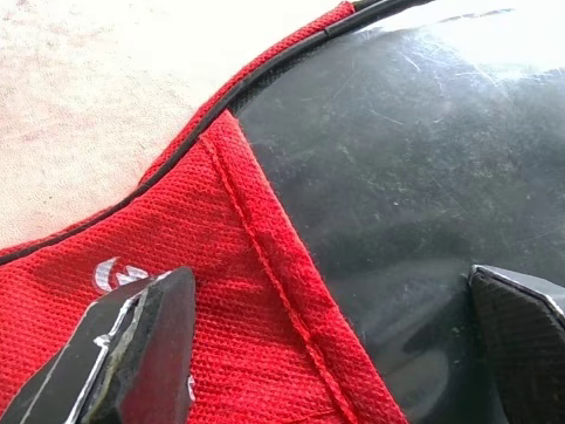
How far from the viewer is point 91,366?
6.1 cm

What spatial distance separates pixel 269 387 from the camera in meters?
0.093

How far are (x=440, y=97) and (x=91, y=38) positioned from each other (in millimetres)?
110

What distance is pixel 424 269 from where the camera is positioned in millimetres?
104

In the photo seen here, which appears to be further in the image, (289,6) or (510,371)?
(289,6)

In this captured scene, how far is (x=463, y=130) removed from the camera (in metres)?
0.118

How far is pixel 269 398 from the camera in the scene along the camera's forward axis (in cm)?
9.2

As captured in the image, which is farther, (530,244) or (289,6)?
(289,6)

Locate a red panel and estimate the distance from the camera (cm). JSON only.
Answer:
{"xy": [225, 298], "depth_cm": 10.3}

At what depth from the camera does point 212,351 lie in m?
0.098

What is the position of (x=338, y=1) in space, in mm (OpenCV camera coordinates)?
(17, -63, 142)

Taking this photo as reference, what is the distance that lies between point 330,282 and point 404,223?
0.022 metres

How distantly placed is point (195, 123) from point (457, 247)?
7.2 centimetres

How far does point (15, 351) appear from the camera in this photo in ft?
0.296

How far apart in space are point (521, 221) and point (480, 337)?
1.18 inches

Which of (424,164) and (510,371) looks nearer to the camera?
(510,371)

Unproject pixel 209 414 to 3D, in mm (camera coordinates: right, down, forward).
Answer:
(-15, 41, 91)

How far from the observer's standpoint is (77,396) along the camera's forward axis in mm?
56
